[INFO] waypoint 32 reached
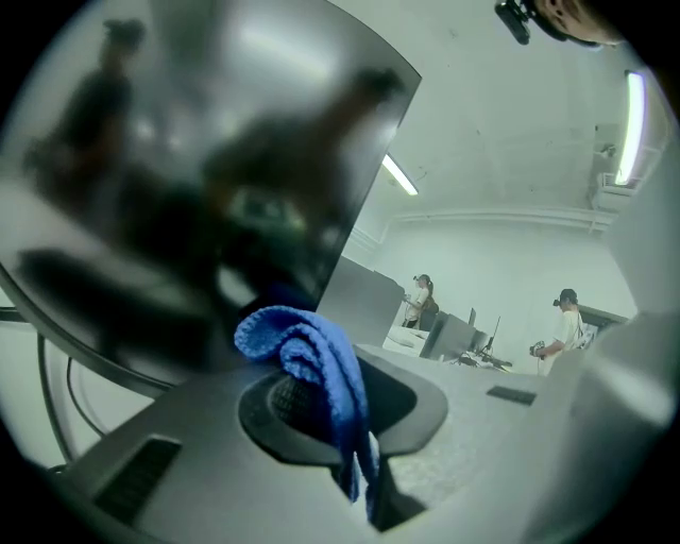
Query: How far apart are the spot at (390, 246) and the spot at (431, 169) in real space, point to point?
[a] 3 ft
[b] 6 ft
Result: b
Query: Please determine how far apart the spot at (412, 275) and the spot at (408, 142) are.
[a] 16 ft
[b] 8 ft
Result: b
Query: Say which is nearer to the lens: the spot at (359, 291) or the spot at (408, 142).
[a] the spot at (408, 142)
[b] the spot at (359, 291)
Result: b
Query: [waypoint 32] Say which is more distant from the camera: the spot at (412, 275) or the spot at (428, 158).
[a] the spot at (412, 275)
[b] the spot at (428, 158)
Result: a
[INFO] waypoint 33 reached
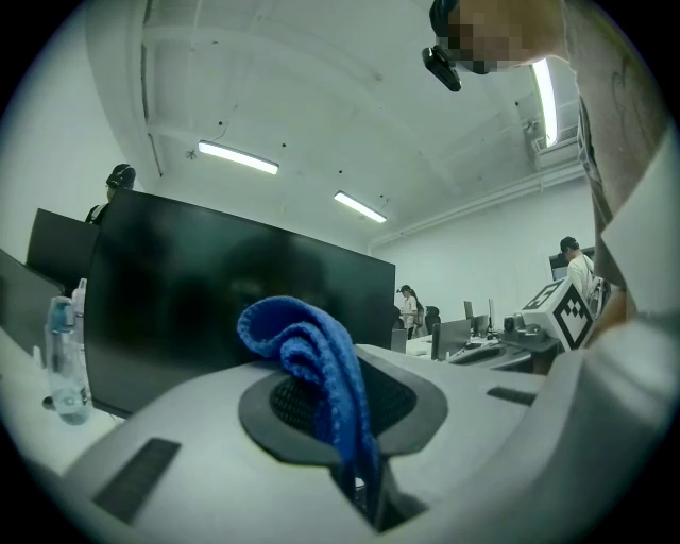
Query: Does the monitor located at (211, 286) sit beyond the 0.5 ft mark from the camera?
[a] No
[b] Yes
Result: b
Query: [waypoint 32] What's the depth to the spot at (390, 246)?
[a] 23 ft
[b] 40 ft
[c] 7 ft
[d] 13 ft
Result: d
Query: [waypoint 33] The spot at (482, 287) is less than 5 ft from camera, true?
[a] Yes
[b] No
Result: b
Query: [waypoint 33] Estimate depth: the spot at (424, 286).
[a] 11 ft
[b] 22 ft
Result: a
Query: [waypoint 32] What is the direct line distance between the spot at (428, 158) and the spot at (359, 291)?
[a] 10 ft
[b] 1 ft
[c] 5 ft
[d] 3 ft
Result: a
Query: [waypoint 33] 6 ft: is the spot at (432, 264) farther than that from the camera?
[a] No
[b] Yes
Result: b
